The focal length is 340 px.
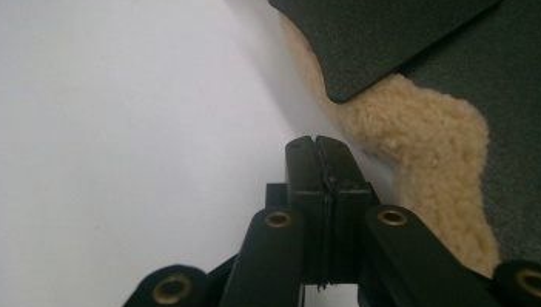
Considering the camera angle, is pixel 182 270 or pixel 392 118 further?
pixel 392 118

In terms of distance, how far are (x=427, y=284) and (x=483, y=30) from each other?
89 millimetres

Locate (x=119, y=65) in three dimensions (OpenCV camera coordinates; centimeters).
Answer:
(-6.9, -4.1, 15.5)

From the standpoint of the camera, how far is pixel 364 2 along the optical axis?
106 millimetres

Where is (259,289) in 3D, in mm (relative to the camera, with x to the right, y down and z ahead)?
(-2, 22, 55)

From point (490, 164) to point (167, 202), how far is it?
11.1 centimetres

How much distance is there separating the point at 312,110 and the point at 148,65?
78 millimetres

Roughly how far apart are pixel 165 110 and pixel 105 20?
62mm

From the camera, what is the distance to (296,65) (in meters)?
0.12

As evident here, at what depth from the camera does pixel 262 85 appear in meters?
0.14

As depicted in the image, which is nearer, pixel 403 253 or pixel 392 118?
pixel 403 253

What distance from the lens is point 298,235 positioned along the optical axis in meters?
0.07

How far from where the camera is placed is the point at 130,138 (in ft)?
0.47

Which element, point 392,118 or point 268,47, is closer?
point 392,118

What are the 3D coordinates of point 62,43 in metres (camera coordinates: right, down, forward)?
(-0.101, -0.053, 0.164)

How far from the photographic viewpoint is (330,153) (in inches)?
3.61

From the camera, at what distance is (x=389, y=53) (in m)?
0.10

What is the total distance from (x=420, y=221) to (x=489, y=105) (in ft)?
0.17

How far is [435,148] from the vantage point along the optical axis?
0.09 metres

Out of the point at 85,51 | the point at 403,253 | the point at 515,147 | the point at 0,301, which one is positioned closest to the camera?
the point at 403,253

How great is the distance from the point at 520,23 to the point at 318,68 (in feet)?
0.22

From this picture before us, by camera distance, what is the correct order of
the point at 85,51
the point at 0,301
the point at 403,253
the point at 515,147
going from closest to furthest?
the point at 403,253
the point at 515,147
the point at 0,301
the point at 85,51

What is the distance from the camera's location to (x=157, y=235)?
0.424 ft
